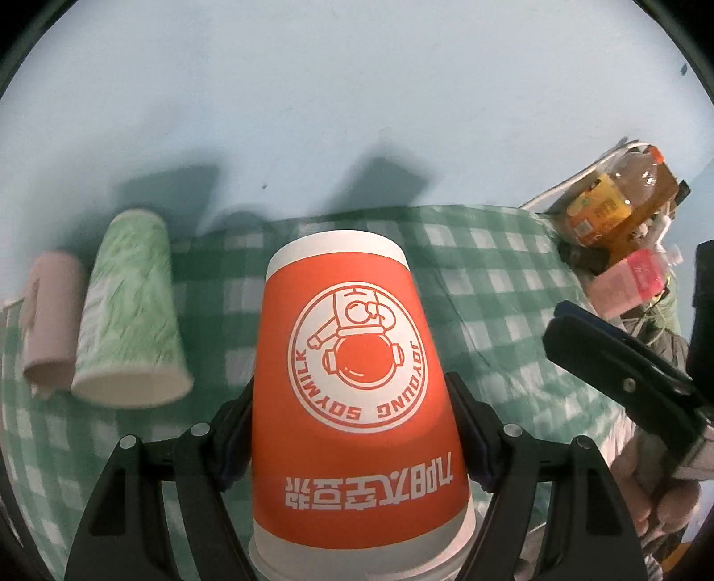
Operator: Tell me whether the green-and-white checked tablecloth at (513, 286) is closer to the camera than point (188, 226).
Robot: no
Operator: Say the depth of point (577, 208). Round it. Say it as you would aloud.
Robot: thirty-six centimetres
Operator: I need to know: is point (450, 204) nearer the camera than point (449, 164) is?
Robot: no
